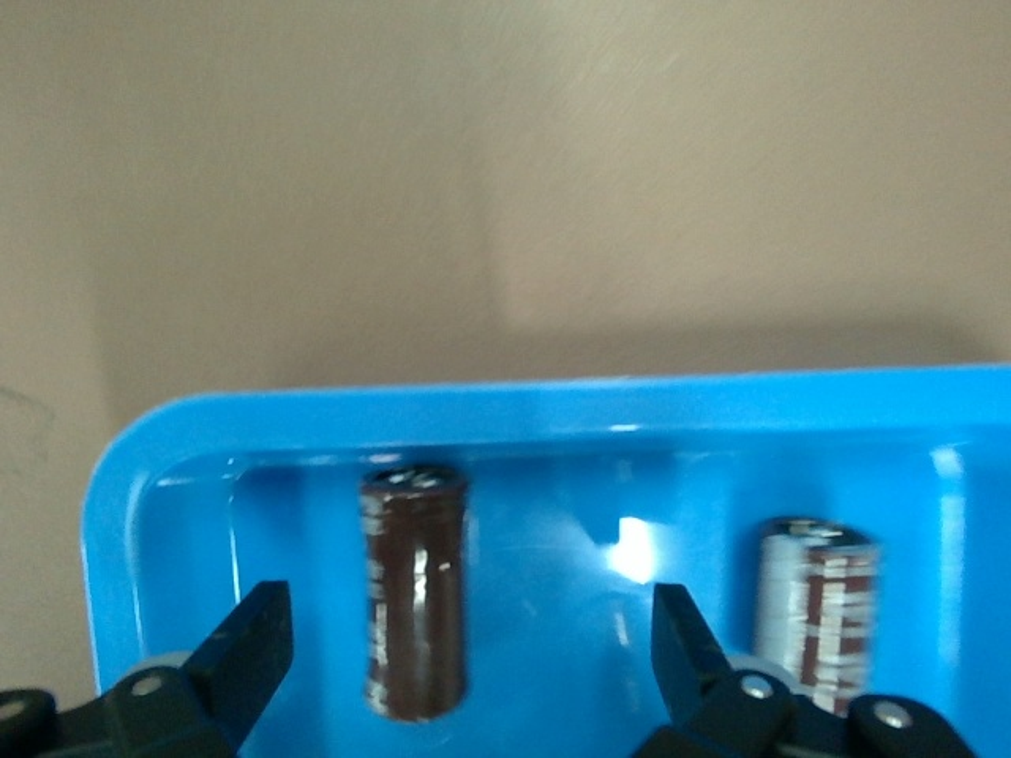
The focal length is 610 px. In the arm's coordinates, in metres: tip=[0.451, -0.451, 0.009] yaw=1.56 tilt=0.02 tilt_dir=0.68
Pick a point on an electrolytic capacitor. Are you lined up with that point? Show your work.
Electrolytic capacitor: pixel (414, 588)
Spot straight below the gripper: (472, 617)
Gap right in the image ~ -0.013 m
Gap up in the image ~ 0.016 m
Image right, in the arm's axes = (cos(yaw), sin(yaw)) = (cos(1.56), sin(1.56)) = (0.011, 1.000)
Image up, in the arm's axes = (-sin(yaw), cos(yaw)) = (-1.000, 0.011)
Move = gap right * image right + gap up * image up = -0.013 * (0.011, 1.000) + 0.016 * (-1.000, 0.011) = (-0.016, -0.013) m
Goal = tip + move = (0.451, -0.451) + (-0.016, -0.013) = (0.435, -0.464) m
Length of the move = sqrt((-0.016)**2 + (-0.013)**2) = 0.021 m
Lined up (within 0.02 m)? 0.021 >= 0.02, so no
